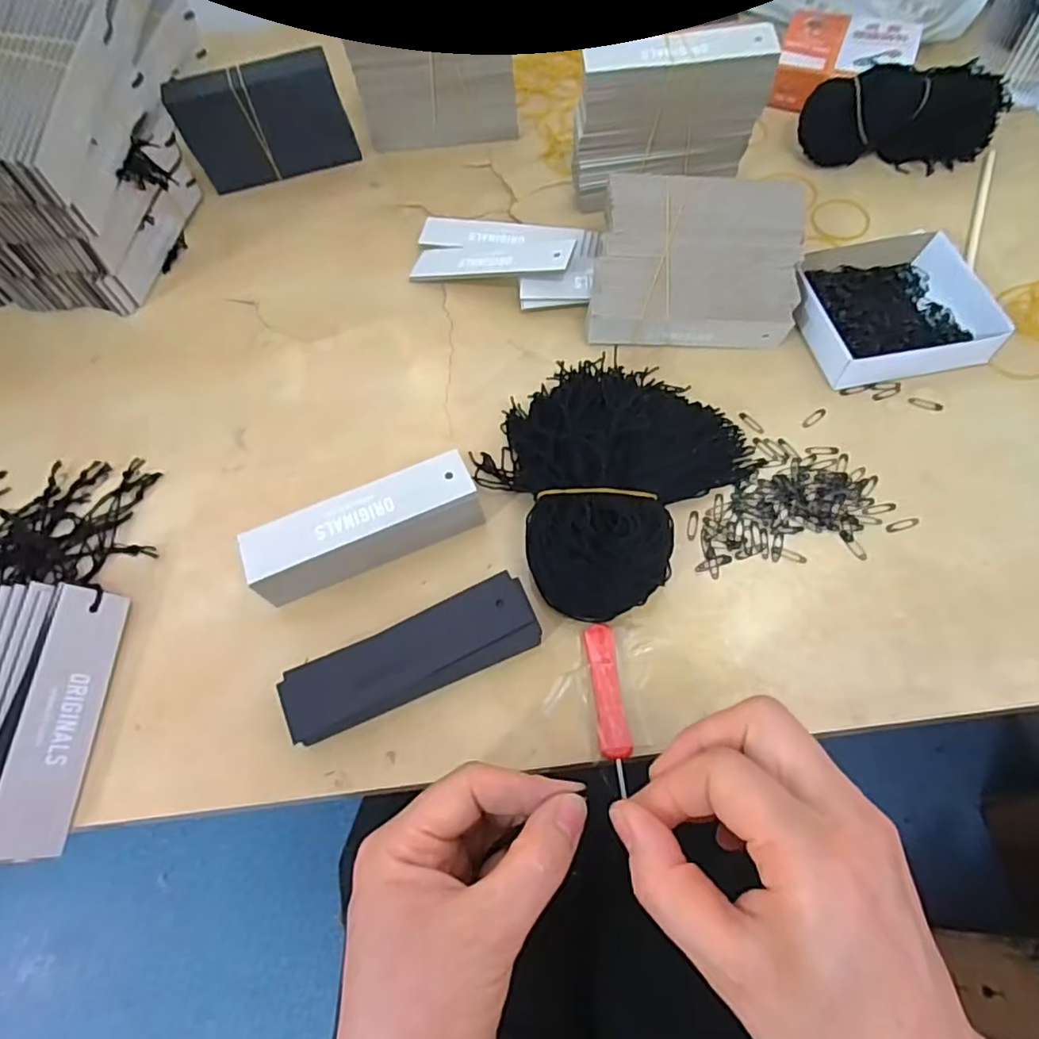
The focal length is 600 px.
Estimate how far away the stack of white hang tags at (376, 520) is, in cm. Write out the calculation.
Opposite edges: (243, 576), (475, 484)
Physical size ≈ 14.0 cm
Apparent size = √((475 - 243)² + (576 - 484)²) = 250 px
Depth = focal length · physical size / apparent size = 600 · 14.0 / 250 = 33.6 cm
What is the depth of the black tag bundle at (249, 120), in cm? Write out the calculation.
Opposite edges: (183, 141), (341, 101)
Physical size ≈ 13.6 cm
Apparent size = √((341 - 183)² + (141 - 101)²) = 163 px
Depth = focal length · physical size / apparent size = 600 · 13.6 / 163 = 50.1 cm
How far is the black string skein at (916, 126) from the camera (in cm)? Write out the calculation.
Opposite edges: (799, 113), (1008, 109)
Physical size ≈ 16.7 cm
Apparent size = √((1008 - 799)² + (113 - 109)²) = 209 px
Depth = focal length · physical size / apparent size = 600 · 16.7 / 209 = 47.9 cm
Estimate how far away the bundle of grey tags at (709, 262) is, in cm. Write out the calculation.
Opposite edges: (595, 262), (802, 262)
Physical size ≈ 14.0 cm
Apparent size = 802 - 595 = 207 px
Depth = focal length · physical size / apparent size = 600 · 14.0 / 207 = 40.6 cm
